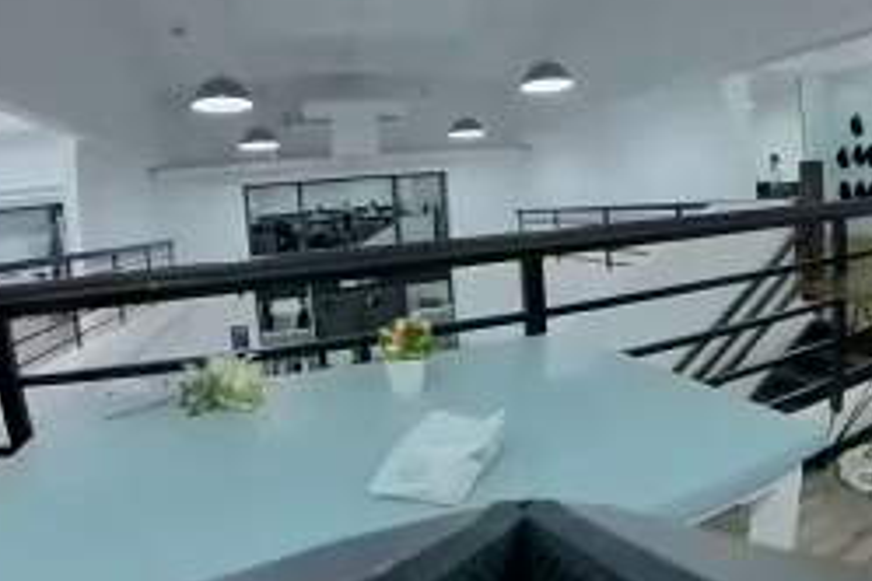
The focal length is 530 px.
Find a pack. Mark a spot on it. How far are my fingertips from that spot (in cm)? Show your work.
Where the fingertips would meet: at (547, 475), depth ≈ 11.0 cm
Pack: at (443, 453), depth ≈ 62.1 cm
Forward = object depth - fingertip depth = 62.1 - 11.0 = 51.1 cm
Right of the fingertips ≈ -9.1 cm
Down from the fingertips ≈ 22.0 cm
Straight-line distance = sqrt(forward^2 + right^2 + down^2) = sqrt(51.1^2 + (-9.1)^2 + 22.0^2) = 56.4 cm
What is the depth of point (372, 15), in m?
5.067
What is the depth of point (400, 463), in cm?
61.1
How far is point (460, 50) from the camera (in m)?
6.071
